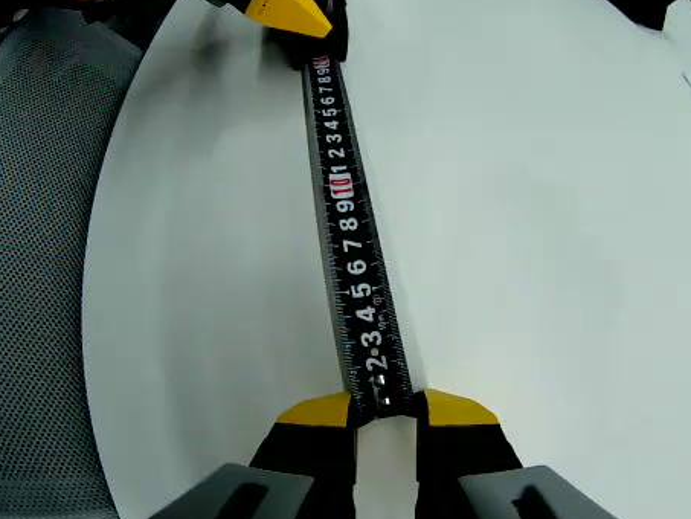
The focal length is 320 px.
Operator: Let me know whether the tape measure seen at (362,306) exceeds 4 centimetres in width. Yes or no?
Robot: no
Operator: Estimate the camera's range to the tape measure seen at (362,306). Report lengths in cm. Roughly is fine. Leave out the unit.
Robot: 12
